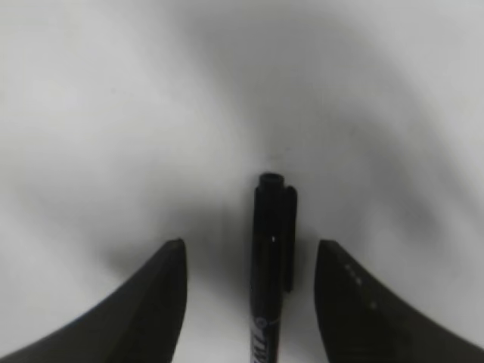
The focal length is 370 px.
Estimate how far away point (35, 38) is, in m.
0.112
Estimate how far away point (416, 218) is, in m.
0.120
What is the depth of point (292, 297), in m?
0.139
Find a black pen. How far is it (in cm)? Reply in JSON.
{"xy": [276, 200], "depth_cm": 11.7}
